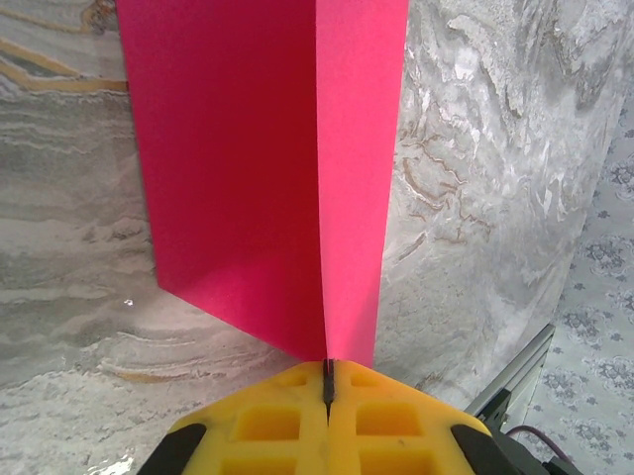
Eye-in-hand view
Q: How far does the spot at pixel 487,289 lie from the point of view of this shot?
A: 31.3 cm.
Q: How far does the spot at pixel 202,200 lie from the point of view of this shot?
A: 8.4 cm.
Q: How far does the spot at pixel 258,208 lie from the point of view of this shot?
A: 7.7 cm.
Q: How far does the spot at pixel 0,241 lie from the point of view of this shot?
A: 7.7 cm.
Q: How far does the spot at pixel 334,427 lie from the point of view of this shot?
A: 6.2 cm.
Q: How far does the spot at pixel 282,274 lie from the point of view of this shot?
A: 8.1 cm.
